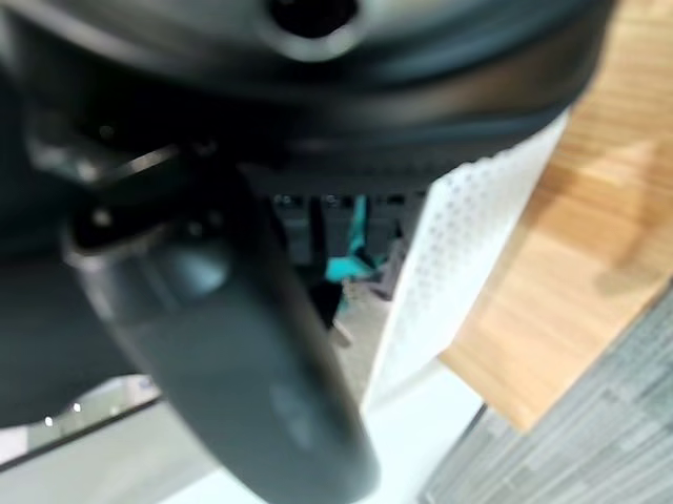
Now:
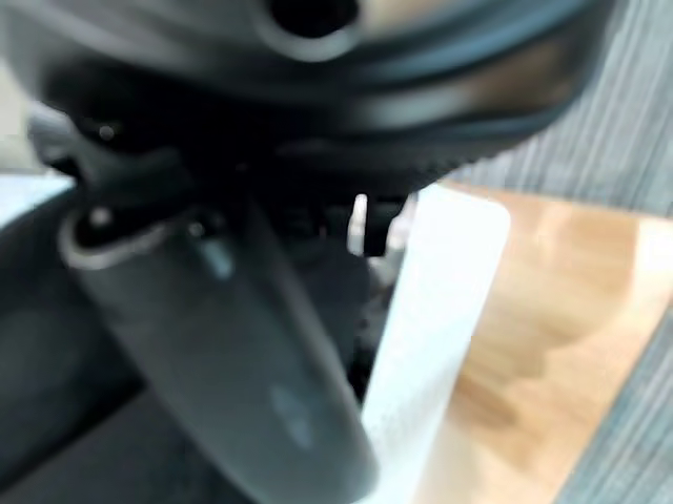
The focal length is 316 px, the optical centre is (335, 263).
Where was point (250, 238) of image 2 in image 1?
on the gripper
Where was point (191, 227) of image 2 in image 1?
on the gripper
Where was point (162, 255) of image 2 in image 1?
on the gripper
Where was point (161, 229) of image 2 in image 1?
on the gripper
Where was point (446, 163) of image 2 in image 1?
on the gripper
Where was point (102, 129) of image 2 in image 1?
on the gripper
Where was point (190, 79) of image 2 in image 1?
on the gripper
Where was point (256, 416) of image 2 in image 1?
moved
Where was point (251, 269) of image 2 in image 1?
on the gripper
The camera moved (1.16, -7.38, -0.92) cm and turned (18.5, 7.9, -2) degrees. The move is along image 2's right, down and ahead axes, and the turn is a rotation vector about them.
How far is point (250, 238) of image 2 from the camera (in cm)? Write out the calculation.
Same point in image 1: it moves with the camera, so can't triangulate
Estimated depth ≈ 7.3 cm
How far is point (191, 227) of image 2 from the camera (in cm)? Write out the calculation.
Same point in image 1: it moves with the camera, so can't triangulate
Estimated depth ≈ 6.2 cm
